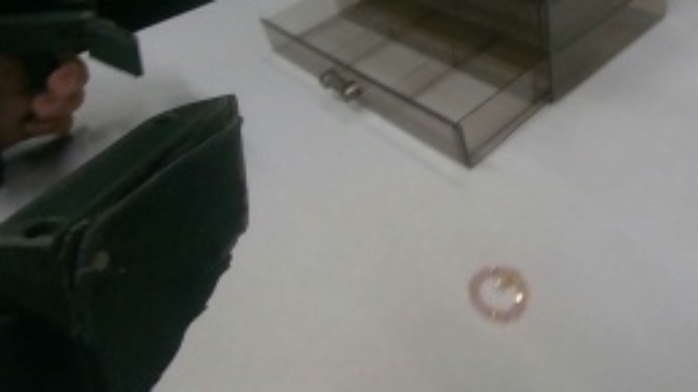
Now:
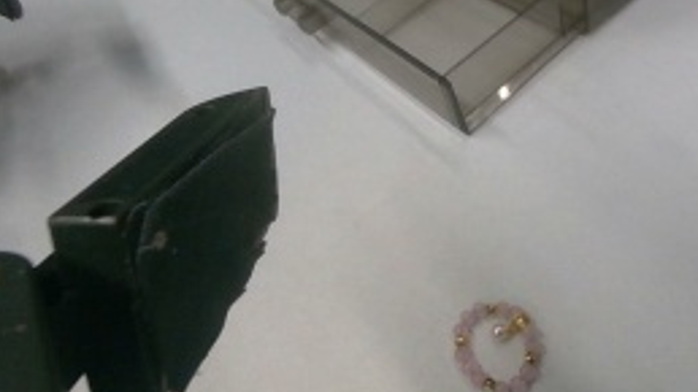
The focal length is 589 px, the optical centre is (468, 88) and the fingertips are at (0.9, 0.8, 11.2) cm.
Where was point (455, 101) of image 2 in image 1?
[463, 141]
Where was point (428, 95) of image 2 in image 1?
[441, 142]
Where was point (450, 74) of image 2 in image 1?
[460, 122]
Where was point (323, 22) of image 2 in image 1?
[357, 93]
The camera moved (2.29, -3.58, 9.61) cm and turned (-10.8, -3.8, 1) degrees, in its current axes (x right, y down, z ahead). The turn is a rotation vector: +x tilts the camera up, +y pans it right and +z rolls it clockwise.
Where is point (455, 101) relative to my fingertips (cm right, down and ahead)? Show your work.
Same point in image 1: (463, 141)
Lens distortion: small
Without the rotation = (463, 141) rotated by (10.8, 3.8, -1) degrees = (502, 29)
Shift in y = 29 − 101 = -72 px
Pixels from centre = 29 − 88 = -59 px
Depth = (focal length × move down − pixels from centre × move ahead) ÷ shift = (589 × (-3.58) − (-59) × 9.61) ÷ (-72) = (-2108.62 − (-566.99)) ÷ (-72) = -1541.63 ÷ (-72) = 21.4 cm
Right of the camera = (x − centre x) × depth ÷ focal length = (455 − 468) × 21.4 ÷ 589 = -0.5 cm
Down from the camera = (y − centre y) × depth ÷ focal length = (101 − 88) × 21.4 ÷ 589 = 0.5 cm
From the fingertips = (right, down, depth) − fingertips = (-0.5, 0.5, 21.4) − (0.9, 0.8, 11.2) = (-1.4, -0.3, 10.2) cm
Between the fingers? no
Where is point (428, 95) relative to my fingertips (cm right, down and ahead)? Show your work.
Same point in image 1: (441, 142)
Lens distortion: small
Without the rotation = (441, 142) rotated by (10.8, 3.8, -1) degrees = (480, 31)
Shift in y = 31 − 95 = -64 px
Pixels from centre = 31 − 88 = -57 px
Depth = (focal length × move down − pixels from centre × move ahead) ÷ shift = (589 × (-3.58) − (-57) × 9.61) ÷ (-64) = (-2108.62 − (-547.77)) ÷ (-64) = -1560.85 ÷ (-64) = 24.4 cm
Right of the camera = (x − centre x) × depth ÷ focal length = (428 − 468) × 24.4 ÷ 589 = -1.7 cm
Down from the camera = (y − centre y) × depth ÷ focal length = (95 − 88) × 24.4 ÷ 589 = 0.3 cm
From the fingertips = (right, down, depth) − fingertips = (-1.7, 0.3, 24.4) − (0.9, 0.8, 11.2) = (-2.6, -0.5, 13.2) cm
Between the fingers? no
